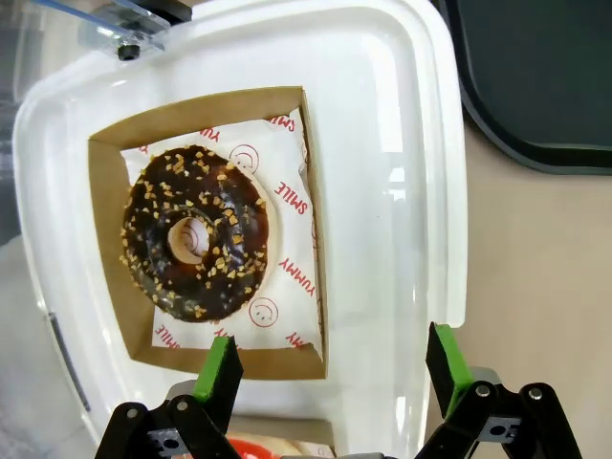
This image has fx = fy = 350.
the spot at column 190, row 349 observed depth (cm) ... 20
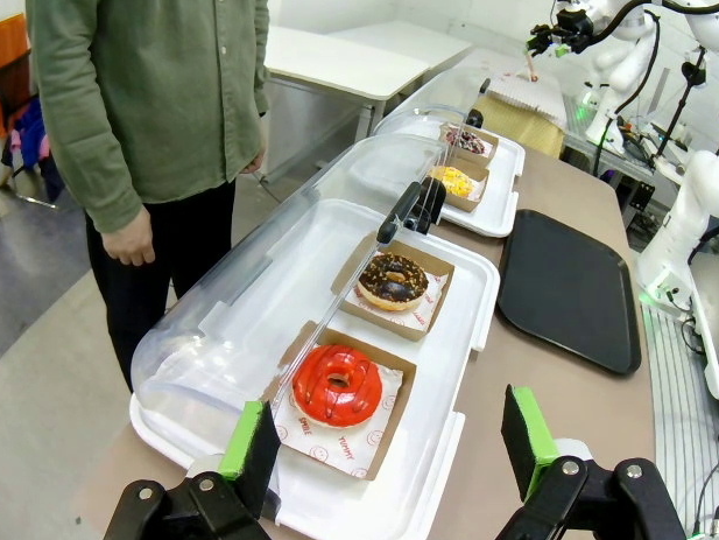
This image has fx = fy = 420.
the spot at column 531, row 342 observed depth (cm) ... 55
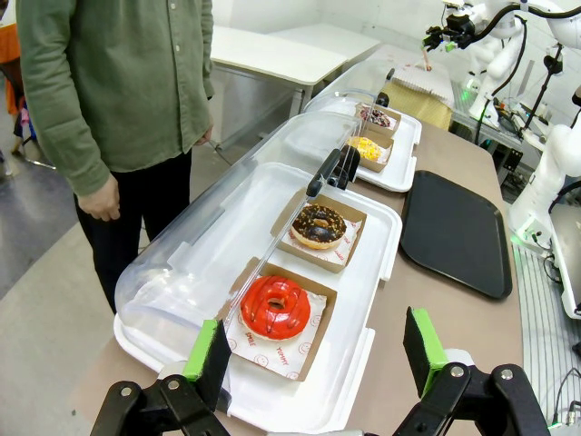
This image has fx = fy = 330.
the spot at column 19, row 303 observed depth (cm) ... 109
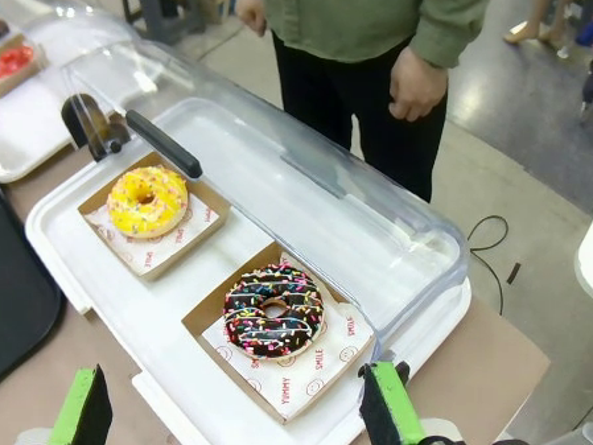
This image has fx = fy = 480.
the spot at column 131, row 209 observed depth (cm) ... 51
